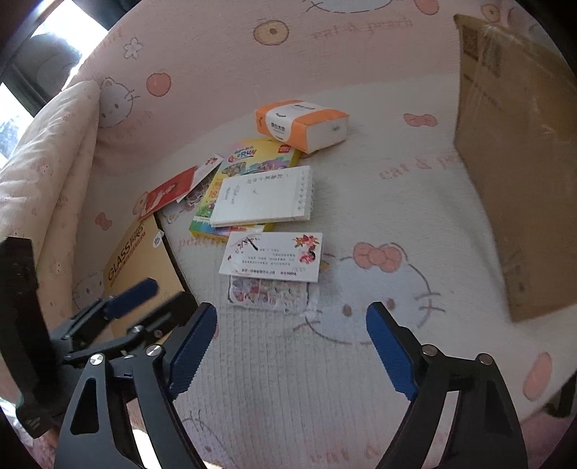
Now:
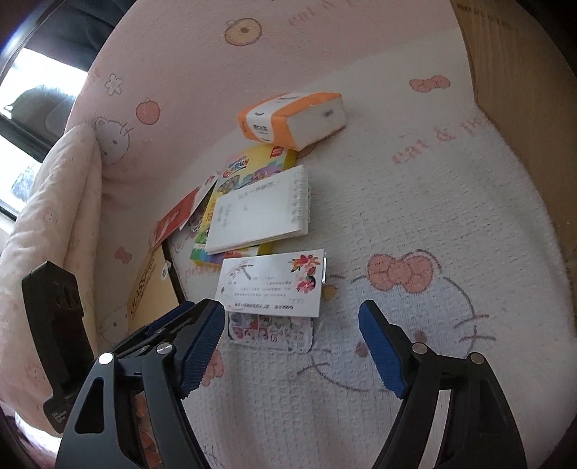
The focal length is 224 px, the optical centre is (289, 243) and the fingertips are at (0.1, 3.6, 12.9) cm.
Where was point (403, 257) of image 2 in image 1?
[380, 246]
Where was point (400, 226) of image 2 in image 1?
[379, 224]
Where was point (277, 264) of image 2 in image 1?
[282, 240]
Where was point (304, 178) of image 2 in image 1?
[310, 176]
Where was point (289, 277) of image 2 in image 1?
[293, 251]
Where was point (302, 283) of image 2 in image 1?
[304, 256]
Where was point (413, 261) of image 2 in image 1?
[387, 250]
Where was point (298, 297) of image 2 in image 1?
[300, 266]
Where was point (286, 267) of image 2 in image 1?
[290, 243]
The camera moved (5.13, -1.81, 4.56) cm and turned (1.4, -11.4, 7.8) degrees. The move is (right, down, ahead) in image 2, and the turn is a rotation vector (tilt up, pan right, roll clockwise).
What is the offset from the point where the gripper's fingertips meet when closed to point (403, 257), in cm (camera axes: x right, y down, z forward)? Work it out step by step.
In image 1: (380, 246)
Lens distortion: too large to triangulate
Depth ≈ 15.3 cm
Right of the camera ≈ 8.6 cm
Down from the camera ≈ 1.0 cm
From the fingertips = (right, down, depth) - fingertips = (8.6, 1.0, 15.3) - (0.1, 3.6, 12.9) = (8.5, -2.6, 2.4) cm
If I closed now, would that point be between the fingertips? no
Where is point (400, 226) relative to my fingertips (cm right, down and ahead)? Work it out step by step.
In image 1: (379, 224)
Lens distortion: small
Corrected for the turn = (379, 224) rotated by (-1.4, 11.4, -7.8) degrees = (432, 211)
Shift in x = 432 - 400 = 32 px
Pixels from centre = 432 - 289 = 143 px
Depth = (focal length × move right - pixels from centre × move ahead) / shift = (224 × 5.13 - 143 × 4.56) / 32 = (1149.12 - 652.08) / 32 = 497.04 / 32 = 15.5 cm
Right of the camera ≈ 8.3 cm
Down from the camera ≈ -1.3 cm
From the fingertips = (right, down, depth) - fingertips = (8.3, -1.3, 15.5) - (0.1, 3.6, 12.9) = (8.2, -4.9, 2.6) cm
If I closed now, would that point be between the fingertips? no
